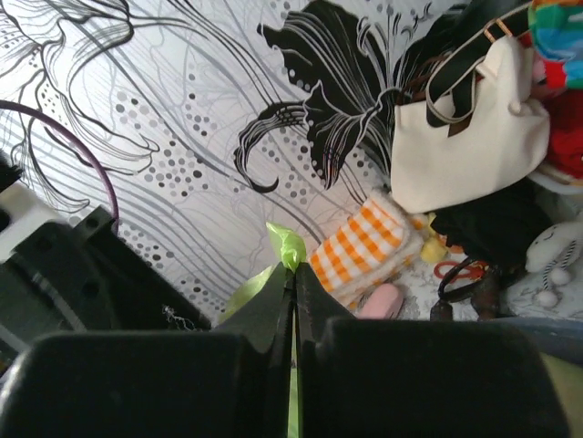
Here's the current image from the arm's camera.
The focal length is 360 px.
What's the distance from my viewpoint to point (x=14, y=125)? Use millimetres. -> 538
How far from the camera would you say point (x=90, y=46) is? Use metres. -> 0.519
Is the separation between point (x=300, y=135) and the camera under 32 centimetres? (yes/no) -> No.
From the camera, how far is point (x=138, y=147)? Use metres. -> 0.604
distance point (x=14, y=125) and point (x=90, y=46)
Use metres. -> 0.172
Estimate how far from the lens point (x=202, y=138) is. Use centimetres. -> 62.9
